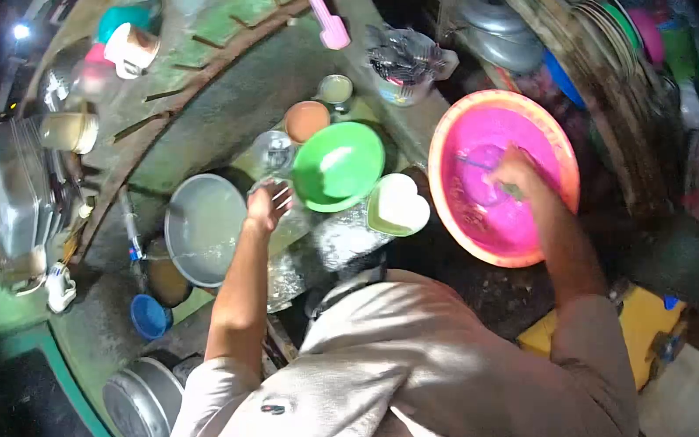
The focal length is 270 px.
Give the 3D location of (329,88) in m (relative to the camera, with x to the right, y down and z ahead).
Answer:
(-0.060, -0.409, 0.778)

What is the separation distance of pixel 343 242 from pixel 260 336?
360 mm

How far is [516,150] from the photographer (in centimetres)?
47.5

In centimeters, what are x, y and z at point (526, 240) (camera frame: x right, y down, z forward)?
(40.1, 4.6, 51.6)

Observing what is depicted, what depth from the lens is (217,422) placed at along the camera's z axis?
17.6 cm

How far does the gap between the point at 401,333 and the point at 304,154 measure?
0.690 meters

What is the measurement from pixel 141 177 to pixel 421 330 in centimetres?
86.7

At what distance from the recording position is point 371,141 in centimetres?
84.2

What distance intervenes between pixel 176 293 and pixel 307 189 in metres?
0.764

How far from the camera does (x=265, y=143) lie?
3.012 feet

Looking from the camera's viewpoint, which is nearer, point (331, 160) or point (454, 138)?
point (454, 138)

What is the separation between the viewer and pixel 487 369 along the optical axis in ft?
0.579

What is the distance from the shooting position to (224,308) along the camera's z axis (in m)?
0.376

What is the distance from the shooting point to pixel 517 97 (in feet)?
1.327

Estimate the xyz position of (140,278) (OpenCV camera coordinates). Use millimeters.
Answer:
(-1031, 290, 1009)

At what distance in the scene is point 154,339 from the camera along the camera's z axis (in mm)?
851

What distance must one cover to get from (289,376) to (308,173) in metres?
0.686

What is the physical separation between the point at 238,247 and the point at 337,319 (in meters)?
0.257

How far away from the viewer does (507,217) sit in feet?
1.817
